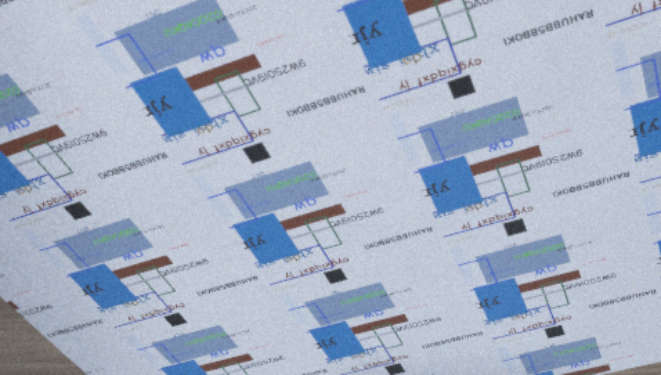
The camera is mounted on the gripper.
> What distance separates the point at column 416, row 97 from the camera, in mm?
189 mm
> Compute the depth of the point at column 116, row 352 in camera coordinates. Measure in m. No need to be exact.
0.26 m
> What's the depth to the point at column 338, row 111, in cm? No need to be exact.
19 cm
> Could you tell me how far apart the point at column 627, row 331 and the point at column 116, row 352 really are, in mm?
159 mm
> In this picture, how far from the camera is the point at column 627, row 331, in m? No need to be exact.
0.26 m
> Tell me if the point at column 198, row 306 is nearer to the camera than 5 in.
no
